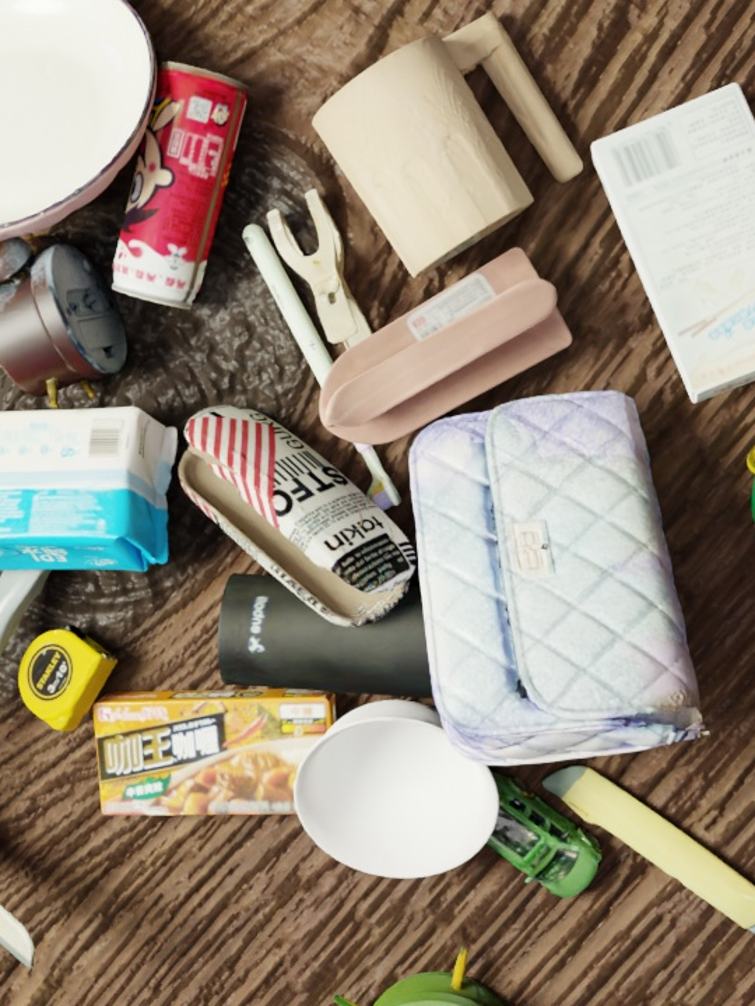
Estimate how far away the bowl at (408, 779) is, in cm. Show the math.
Edges: (293, 791), (498, 791)
Actual size ≈ 12.2 cm
Apparent size = 498 − 293 = 205 px
Focal length ≈ 1280 px
Depth = focal length × actual size / apparent size = 1280 × 12.2 / 205 = 76.2 cm
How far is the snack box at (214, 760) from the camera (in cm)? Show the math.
Edges: (91, 725), (335, 721)
Actual size ≈ 15.4 cm
Apparent size = √((335 − 91)² + (725 − 721)²) = 244 px
Depth = focal length × actual size / apparent size = 1280 × 15.4 / 244 = 80.8 cm
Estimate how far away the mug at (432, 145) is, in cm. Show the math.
Edges: (358, 198), (538, 86)
Actual size ≈ 11.8 cm
Apparent size = √((538 − 358)² + (198 − 86)²) = 212 px
Depth = focal length × actual size / apparent size = 1280 × 11.8 / 212 = 71.2 cm
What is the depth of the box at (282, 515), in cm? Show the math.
Edges: (189, 418), (396, 603)
Actual size ≈ 16.4 cm
Apparent size = √((396 − 189)² + (603 − 418)²) = 278 px
Depth = focal length × actual size / apparent size = 1280 × 16.4 / 278 = 75.5 cm
